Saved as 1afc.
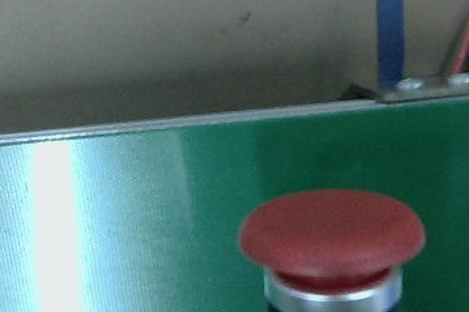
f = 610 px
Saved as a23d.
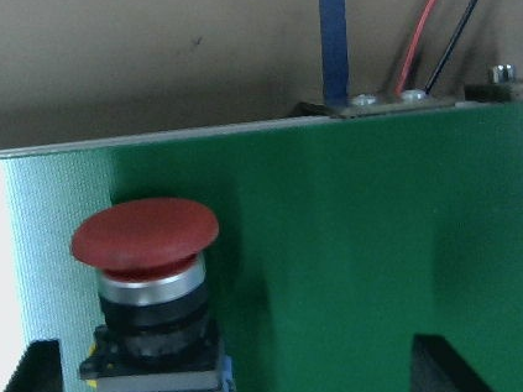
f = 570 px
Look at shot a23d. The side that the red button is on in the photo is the left.
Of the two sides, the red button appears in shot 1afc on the right.
